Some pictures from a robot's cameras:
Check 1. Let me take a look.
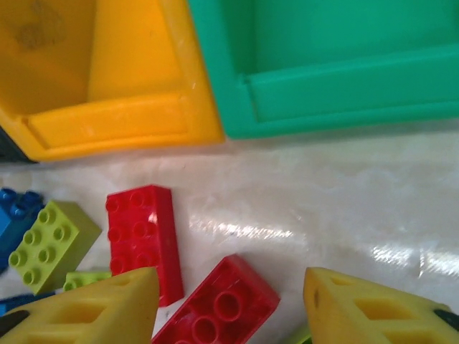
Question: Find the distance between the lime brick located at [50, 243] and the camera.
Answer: 16.8 cm

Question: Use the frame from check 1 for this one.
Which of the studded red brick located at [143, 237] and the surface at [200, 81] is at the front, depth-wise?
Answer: the surface at [200, 81]

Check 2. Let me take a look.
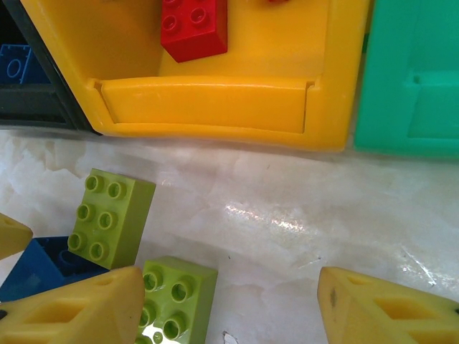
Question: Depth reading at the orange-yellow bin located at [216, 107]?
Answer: 11.4 cm

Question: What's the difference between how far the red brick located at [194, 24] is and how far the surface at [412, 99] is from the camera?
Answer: 5.9 cm

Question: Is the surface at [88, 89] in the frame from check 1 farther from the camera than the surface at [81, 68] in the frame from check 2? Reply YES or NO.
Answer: YES

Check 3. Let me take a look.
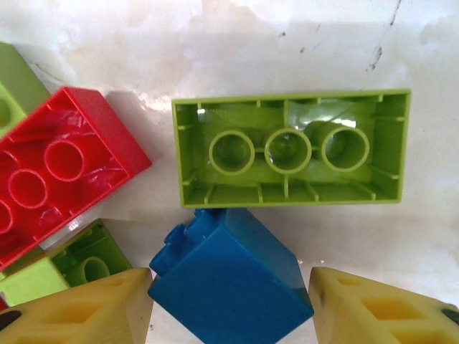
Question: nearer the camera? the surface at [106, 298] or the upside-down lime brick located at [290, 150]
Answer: the surface at [106, 298]

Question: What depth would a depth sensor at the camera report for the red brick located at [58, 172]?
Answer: 8.6 cm

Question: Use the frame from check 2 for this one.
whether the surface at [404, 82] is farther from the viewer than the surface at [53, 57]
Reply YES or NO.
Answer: NO

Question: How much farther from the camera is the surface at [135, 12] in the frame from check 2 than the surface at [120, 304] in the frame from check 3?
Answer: 7.9 cm

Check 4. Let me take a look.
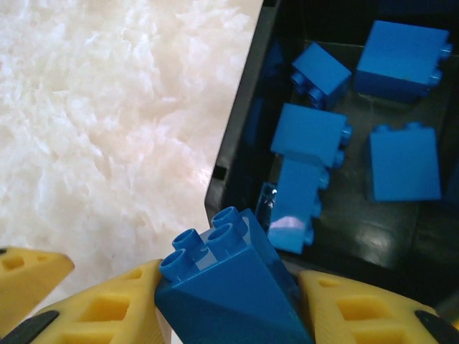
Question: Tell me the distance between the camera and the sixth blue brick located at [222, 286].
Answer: 7.8 cm

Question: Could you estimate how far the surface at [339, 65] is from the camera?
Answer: 16.9 cm

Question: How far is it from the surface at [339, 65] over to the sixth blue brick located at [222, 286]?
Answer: 14.9 cm

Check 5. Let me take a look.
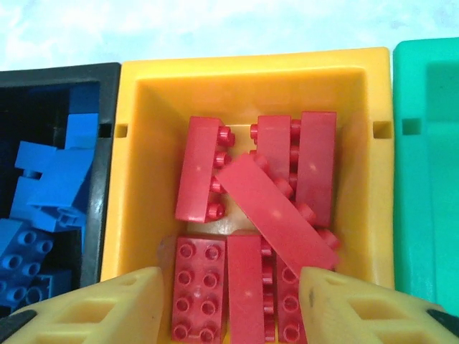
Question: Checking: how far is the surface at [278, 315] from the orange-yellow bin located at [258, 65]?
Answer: 13.5 cm

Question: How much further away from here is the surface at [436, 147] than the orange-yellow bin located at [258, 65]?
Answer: 4.7 cm

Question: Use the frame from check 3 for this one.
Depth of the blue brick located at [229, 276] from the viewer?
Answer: 8.0 cm

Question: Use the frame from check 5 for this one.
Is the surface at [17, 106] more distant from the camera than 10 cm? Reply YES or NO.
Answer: YES

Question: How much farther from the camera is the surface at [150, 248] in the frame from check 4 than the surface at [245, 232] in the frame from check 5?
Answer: 6.6 cm

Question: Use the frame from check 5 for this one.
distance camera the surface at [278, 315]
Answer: 16.0 cm

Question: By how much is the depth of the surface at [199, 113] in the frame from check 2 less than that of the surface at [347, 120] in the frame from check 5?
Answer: 2.5 cm

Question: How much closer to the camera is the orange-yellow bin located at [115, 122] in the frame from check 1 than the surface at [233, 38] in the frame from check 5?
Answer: 7.1 cm

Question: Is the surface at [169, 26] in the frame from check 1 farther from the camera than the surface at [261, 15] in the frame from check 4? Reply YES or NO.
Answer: NO

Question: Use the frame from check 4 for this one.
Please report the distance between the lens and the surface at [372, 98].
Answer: 19.0 cm

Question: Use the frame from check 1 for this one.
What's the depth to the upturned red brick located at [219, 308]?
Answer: 12.9 cm

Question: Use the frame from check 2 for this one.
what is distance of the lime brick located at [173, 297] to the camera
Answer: 12.5 cm

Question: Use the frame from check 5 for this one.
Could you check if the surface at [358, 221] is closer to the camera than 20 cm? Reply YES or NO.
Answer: YES

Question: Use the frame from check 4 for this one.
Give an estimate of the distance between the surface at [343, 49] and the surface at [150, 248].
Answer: 21.5 cm

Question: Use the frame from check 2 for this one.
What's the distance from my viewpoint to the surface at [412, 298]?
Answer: 6.9 cm

